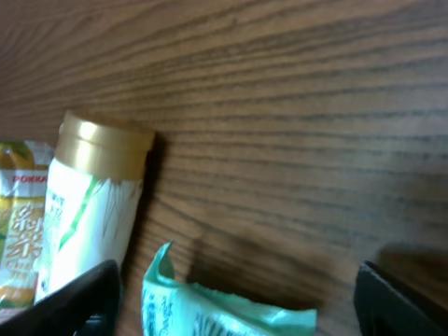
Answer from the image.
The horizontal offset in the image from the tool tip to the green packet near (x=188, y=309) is 18 mm left.
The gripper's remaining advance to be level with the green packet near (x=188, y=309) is 11 mm.
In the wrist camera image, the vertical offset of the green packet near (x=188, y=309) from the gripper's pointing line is 27 mm down.
